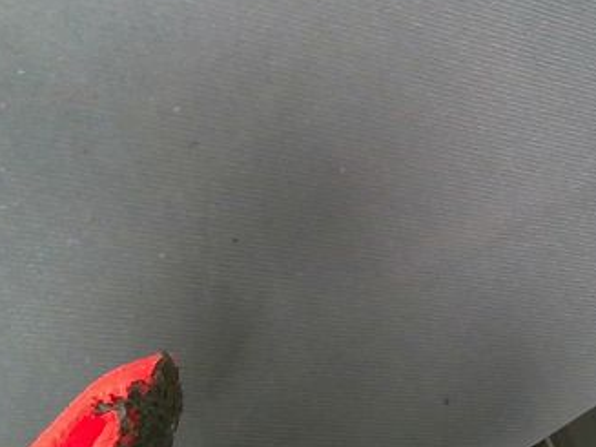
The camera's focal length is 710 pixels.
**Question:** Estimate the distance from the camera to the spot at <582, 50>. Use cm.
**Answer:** About 17.8 cm.

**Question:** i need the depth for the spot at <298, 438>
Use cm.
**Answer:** 18.2 cm, roughly.

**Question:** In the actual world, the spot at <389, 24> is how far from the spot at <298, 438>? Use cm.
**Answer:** Just about 10.5 cm.

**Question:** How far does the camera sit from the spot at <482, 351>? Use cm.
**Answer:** Looks like 18.8 cm.

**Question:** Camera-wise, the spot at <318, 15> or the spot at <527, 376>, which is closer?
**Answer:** The spot at <318, 15>, it seems.

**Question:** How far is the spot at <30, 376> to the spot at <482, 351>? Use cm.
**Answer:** That's roughly 11.1 cm.

